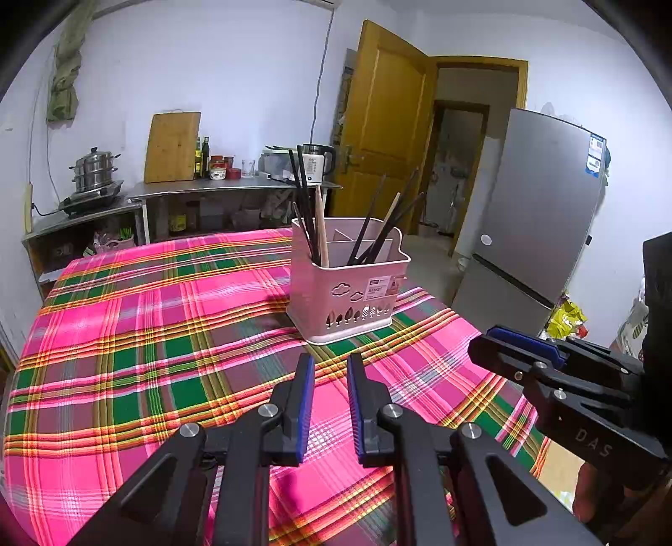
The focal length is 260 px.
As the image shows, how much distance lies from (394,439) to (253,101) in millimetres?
1832

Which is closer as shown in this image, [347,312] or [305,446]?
[305,446]

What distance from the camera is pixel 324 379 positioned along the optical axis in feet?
0.93

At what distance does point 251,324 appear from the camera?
34.2cm

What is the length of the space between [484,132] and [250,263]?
305.1cm

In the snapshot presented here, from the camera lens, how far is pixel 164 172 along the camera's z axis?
1.16m

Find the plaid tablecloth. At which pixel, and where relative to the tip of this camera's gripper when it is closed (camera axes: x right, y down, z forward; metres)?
[147, 336], offset (-0.251, 0.023, 0.150)

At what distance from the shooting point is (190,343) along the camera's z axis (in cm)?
29.1

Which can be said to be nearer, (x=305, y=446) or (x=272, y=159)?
(x=305, y=446)

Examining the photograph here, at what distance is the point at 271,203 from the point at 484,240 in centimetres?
128.8

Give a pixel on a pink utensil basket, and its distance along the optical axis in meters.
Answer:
(348, 286), 0.311 meters

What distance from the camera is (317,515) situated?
5.98 inches

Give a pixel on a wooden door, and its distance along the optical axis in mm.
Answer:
(386, 139), 1542 mm

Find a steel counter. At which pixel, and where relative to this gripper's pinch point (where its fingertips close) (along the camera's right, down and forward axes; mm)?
(231, 185), offset (-520, -589, 1035)

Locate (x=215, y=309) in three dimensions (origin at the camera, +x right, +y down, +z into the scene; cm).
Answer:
(-17.5, 2.3, 35.5)

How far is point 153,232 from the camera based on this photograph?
3.955 ft

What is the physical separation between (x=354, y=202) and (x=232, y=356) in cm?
158.8

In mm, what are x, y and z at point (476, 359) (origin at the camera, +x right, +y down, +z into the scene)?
(87, 40, 137)

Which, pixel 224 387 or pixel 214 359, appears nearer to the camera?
pixel 224 387

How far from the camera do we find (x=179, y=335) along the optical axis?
11.73 inches

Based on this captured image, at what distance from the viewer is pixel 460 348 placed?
36.7cm
